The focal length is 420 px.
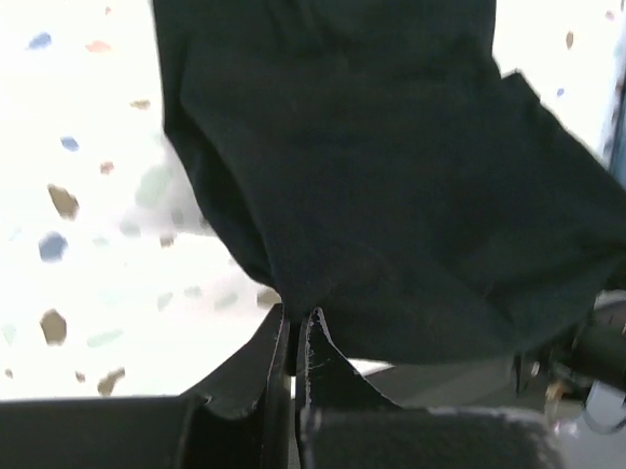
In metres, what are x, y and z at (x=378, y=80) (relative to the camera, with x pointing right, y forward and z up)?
(0.044, 0.282, 0.104)

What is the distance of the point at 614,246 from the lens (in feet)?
0.785

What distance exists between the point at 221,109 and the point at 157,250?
9.1 cm

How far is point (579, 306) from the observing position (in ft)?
0.787

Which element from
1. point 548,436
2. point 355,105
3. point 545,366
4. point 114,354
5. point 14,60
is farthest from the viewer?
point 545,366

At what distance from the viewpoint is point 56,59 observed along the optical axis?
21.3cm

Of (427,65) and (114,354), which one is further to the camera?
(427,65)

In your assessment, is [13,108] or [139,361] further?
[139,361]

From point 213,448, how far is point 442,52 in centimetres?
31.8

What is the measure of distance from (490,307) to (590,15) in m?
0.332

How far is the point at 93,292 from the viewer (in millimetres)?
239

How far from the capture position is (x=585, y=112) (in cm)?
40.5

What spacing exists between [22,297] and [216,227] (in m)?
0.109

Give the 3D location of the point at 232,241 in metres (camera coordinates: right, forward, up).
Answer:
(-0.044, 0.231, -0.004)

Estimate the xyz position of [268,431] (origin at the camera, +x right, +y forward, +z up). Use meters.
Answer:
(-0.006, 0.060, -0.029)

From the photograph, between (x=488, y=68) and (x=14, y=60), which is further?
(x=488, y=68)

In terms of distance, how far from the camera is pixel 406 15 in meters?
0.287

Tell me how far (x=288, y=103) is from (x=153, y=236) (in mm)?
113

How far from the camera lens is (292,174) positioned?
0.246 meters

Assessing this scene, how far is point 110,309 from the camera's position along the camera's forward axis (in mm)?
245

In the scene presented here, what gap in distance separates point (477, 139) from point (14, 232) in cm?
28.8

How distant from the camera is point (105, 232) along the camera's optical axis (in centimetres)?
23.7

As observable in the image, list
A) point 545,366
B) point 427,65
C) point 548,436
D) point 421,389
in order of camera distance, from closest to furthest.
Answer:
point 548,436, point 427,65, point 421,389, point 545,366
